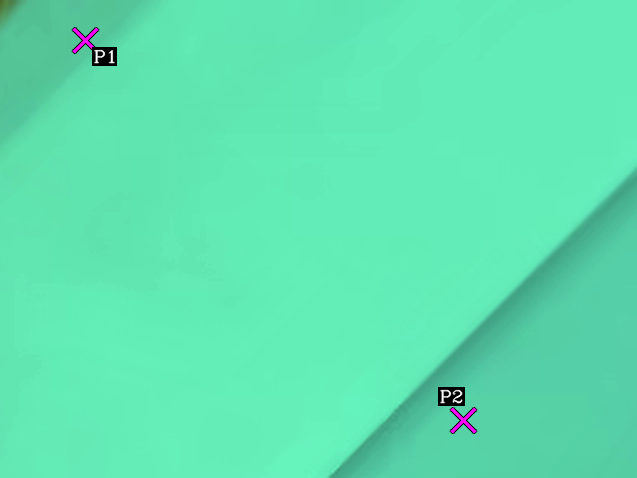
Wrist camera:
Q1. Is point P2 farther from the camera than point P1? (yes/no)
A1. Yes

